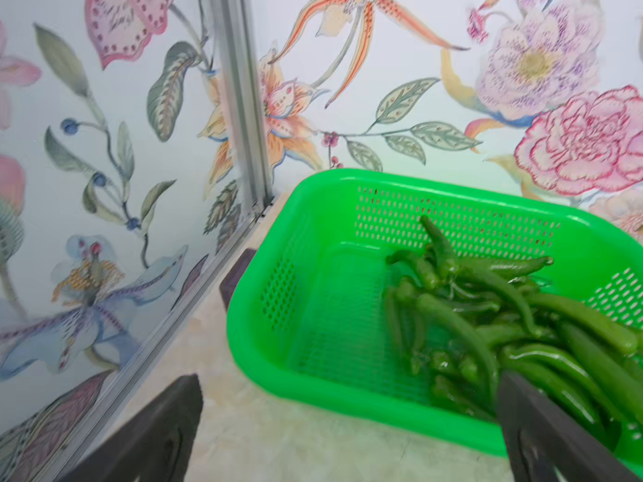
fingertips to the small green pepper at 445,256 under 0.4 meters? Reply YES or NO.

YES

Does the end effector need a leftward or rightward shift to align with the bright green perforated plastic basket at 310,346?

left

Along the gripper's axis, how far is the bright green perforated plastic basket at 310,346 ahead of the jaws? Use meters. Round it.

0.16 meters

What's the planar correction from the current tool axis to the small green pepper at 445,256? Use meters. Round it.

0.10 meters right, 0.10 meters down

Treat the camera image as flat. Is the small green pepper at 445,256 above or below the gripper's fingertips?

above

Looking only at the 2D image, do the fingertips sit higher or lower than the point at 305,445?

higher

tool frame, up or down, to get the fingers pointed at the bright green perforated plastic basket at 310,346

down

